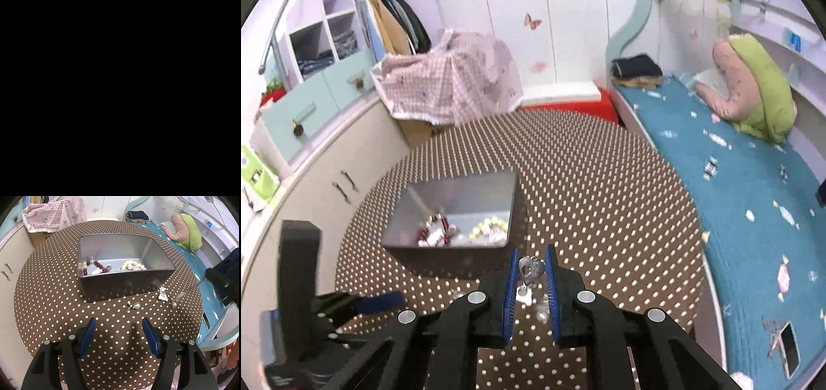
The dotted tablecloth near column 60, row 300 is less than 11 cm from camera, true?
No

Point column 120, row 265 is less than 9.9 cm from camera, true?
No

Point column 149, row 232 is less than 20 cm from camera, true?
No

